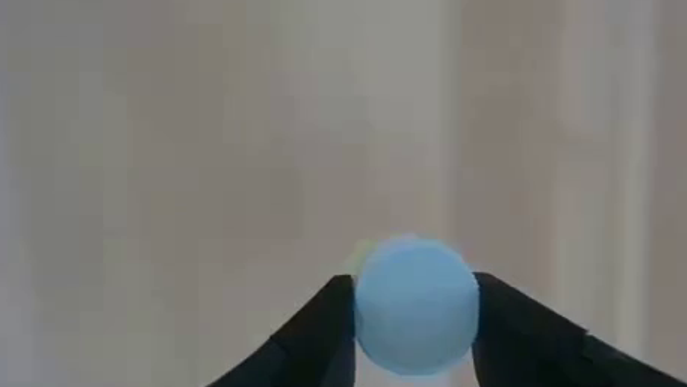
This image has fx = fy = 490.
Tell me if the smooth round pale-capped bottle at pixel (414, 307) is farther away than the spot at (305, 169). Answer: no
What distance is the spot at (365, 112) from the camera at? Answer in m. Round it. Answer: 0.21 m
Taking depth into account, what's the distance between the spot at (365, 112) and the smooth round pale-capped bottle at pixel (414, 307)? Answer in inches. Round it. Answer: 5 in
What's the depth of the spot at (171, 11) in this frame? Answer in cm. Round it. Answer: 21 cm
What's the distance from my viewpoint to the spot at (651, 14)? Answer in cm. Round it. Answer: 21 cm
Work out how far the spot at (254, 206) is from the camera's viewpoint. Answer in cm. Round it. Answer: 22 cm
